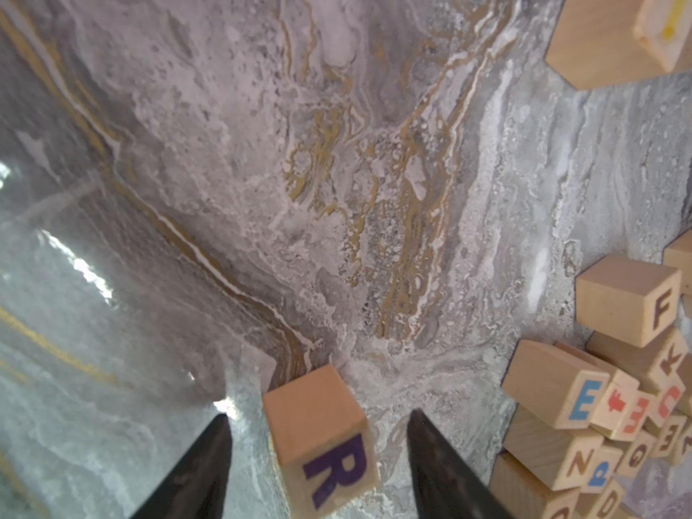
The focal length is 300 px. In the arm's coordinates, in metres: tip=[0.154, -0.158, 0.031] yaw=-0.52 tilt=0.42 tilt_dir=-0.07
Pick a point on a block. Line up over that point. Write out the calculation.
Block: at (316, 417)
Spot straight below the gripper: (320, 425)
Offset right in the picture ≈ -0.001 m
Offset up in the picture ≈ 0.002 m
Picture right, in the arm's axes = (cos(yaw), sin(yaw)) = (cos(-0.52), sin(-0.52)) = (0.868, -0.497)
Picture up, in the arm's axes = (-sin(yaw), cos(yaw)) = (0.497, 0.868)
Move = offset right × picture right + offset up × picture up = -0.001 × (0.868, -0.497) + 0.002 × (0.497, 0.868) = (0.000, 0.002) m
Goal = tip + move = (0.154, -0.158) + (0.000, 0.002) = (0.154, -0.156) m
Length of the move = √(0.000² + 0.002²) = 0.002 m
Lined up before the move (within 0.02 m)? 0.002 < 0.02, so yes
